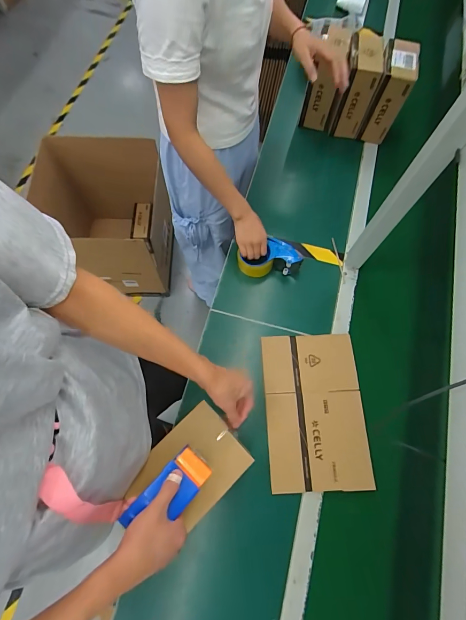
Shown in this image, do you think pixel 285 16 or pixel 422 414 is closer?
pixel 285 16

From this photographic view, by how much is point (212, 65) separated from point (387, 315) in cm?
75.3

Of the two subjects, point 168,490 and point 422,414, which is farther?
point 422,414

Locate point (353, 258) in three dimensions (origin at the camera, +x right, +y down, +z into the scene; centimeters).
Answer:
(31.6, -13.5, 85.5)

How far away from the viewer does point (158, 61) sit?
523 millimetres

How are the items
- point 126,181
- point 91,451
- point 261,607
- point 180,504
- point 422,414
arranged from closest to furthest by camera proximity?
point 91,451 < point 180,504 < point 261,607 < point 422,414 < point 126,181

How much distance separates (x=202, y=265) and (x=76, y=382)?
90.6 centimetres

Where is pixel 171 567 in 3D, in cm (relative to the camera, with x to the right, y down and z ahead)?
(-12.7, 53.7, 68.0)

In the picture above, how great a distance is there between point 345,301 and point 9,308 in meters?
0.72

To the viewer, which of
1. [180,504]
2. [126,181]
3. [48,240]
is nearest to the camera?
[48,240]

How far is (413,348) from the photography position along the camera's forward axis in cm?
92.6

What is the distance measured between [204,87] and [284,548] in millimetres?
947

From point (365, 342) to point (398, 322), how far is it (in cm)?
11.6

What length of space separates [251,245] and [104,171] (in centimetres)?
106.3

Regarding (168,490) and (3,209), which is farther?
(168,490)

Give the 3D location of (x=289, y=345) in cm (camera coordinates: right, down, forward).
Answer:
(13.6, 8.6, 78.8)

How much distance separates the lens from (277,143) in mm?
1165

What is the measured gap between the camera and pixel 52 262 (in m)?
0.36

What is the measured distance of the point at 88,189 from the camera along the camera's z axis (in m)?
1.65

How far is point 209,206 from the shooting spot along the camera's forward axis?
92.6 centimetres

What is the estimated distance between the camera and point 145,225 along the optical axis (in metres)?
1.66

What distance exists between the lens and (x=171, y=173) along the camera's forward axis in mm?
874

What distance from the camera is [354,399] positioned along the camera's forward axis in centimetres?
74.2
